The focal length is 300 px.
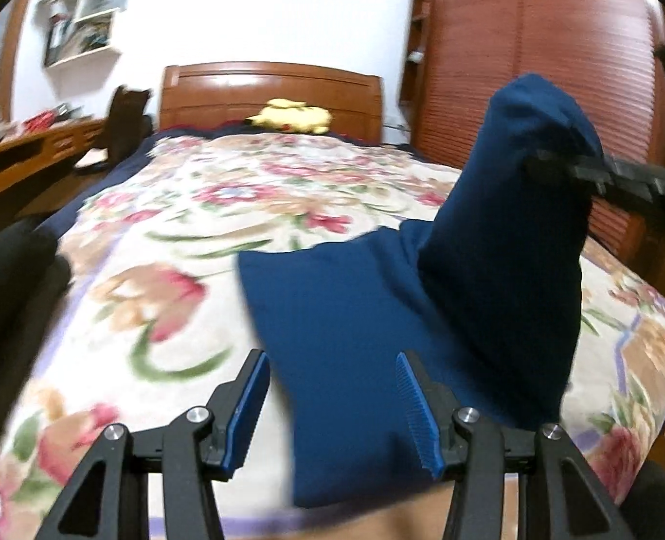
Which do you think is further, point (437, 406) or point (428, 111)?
point (428, 111)

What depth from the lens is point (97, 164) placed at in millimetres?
1031

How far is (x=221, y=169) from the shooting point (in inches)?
34.67

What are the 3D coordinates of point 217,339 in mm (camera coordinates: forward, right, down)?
(257, -106, 64)

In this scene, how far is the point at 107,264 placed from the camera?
33.5 centimetres

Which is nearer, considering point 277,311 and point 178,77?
point 277,311

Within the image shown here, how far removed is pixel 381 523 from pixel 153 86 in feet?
7.09

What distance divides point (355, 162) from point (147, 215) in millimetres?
958

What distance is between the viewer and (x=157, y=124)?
1.44m

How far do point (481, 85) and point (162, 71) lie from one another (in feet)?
6.02

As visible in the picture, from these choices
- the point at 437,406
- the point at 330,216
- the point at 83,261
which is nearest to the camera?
the point at 437,406

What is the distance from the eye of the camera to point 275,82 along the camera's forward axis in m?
1.57

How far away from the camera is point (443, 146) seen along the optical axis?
146.2 centimetres

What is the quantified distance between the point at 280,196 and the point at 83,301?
471mm

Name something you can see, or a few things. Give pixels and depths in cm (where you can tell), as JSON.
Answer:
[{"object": "wooden headboard", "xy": [267, 87], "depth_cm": 156.9}, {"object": "dark blue garment", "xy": [350, 345]}, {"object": "yellow plush toy", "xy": [292, 117], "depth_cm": 150.1}, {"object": "slatted wooden wardrobe", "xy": [530, 54]}, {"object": "floral bedspread", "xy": [180, 228], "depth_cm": 45.3}]

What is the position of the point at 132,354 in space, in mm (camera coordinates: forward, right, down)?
(219, -182, 75)

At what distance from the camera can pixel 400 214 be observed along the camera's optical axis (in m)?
0.64

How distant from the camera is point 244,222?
504 millimetres
